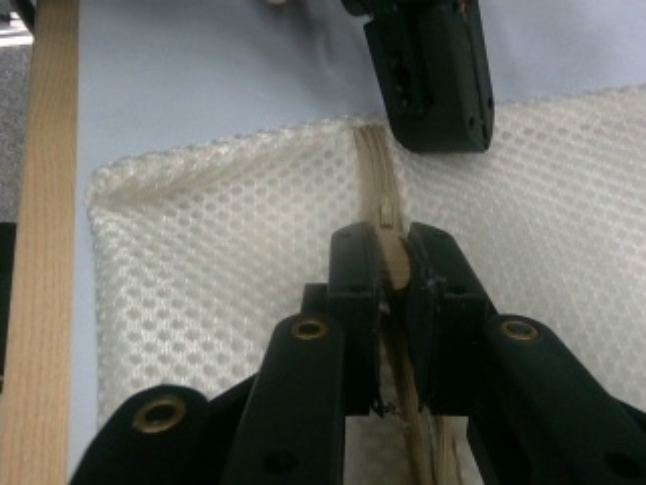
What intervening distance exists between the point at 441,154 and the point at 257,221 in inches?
2.27

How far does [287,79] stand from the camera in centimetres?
14.5

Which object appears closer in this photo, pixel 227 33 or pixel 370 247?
pixel 370 247

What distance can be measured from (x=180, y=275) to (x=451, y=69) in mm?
86

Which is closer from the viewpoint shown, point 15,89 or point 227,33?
point 227,33

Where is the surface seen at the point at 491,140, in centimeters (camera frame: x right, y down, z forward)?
(4.8, -2.9, 12.2)

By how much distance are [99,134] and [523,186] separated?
12.8 centimetres

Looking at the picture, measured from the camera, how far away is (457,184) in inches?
5.02

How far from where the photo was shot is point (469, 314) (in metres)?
0.070

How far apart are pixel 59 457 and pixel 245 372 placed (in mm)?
59

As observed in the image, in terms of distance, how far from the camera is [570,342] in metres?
0.108

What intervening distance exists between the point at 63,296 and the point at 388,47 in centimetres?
11.8

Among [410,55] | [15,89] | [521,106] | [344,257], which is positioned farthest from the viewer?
[15,89]

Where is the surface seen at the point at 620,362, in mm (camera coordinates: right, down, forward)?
(75, 30, 106)

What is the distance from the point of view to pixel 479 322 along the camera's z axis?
7.1cm

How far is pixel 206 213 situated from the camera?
0.403 ft

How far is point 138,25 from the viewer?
15.6 centimetres

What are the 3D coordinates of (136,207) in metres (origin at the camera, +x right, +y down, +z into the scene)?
(-0.051, -0.010, 0.123)

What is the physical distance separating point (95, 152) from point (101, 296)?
1.82 inches

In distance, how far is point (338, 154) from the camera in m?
0.120

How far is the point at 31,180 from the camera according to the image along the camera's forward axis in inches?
6.05

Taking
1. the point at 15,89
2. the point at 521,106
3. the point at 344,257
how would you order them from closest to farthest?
1. the point at 344,257
2. the point at 521,106
3. the point at 15,89

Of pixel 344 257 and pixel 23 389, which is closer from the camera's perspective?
pixel 344 257
